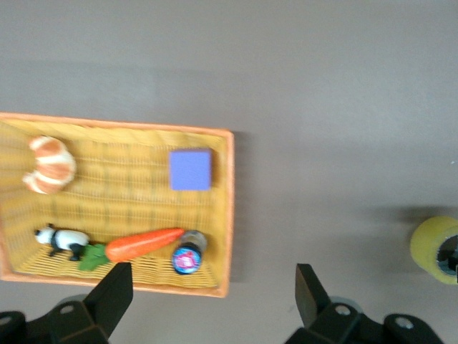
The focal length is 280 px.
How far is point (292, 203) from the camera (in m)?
0.513
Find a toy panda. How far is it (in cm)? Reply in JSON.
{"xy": [63, 239], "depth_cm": 49.0}
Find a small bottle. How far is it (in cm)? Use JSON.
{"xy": [188, 258], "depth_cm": 43.5}
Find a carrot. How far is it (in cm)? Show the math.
Location: (143, 244)
Edge pixels: (106, 253), (179, 237)
Size in the image = √((179 - 106)² + (253 - 237)²) = 75 px
Real size ≈ 13.1 cm
Distance from the camera = focal length · real size / size in the image = 280 · 13.1 / 75 = 48.9 cm
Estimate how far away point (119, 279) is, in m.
0.134
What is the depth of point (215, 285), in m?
0.479
